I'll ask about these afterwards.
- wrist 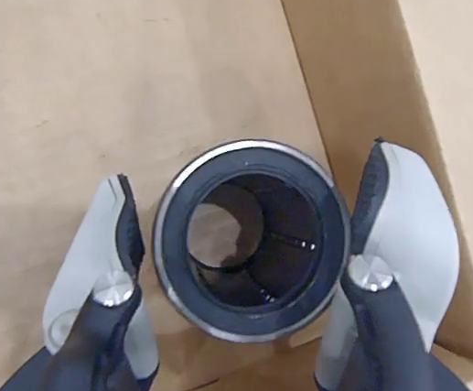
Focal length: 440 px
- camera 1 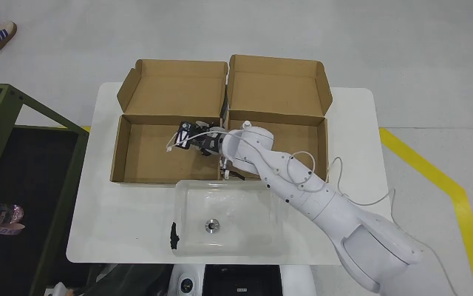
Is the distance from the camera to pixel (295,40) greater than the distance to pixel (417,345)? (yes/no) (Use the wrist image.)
Yes.
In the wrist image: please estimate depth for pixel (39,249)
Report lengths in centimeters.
16.7 cm.
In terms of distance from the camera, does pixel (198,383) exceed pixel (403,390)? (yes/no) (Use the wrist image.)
Yes.
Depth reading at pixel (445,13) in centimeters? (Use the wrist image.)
13.4 cm.
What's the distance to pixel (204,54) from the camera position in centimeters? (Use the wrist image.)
17.8 cm.
